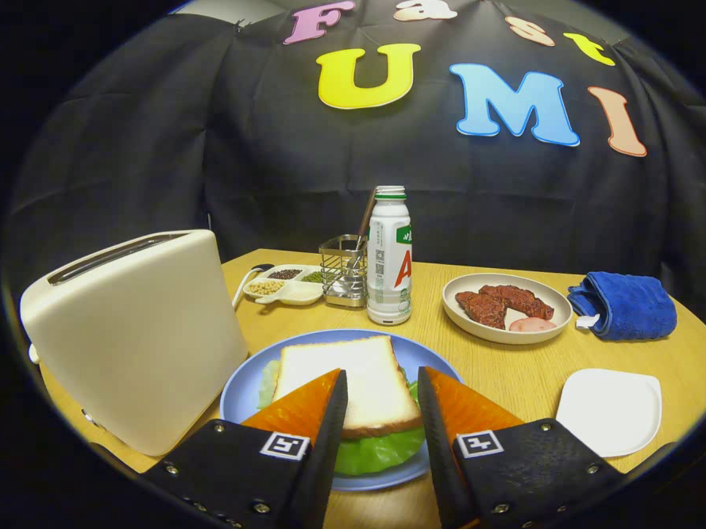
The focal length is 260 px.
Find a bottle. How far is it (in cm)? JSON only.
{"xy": [391, 240], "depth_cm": 32.3}
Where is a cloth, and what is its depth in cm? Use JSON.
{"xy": [599, 293], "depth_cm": 30.2}
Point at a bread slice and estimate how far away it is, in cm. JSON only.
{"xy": [383, 412], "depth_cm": 12.8}
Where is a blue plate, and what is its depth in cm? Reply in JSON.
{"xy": [239, 399], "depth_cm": 17.7}
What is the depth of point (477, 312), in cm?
35.8
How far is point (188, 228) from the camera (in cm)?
76.6
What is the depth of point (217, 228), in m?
0.831
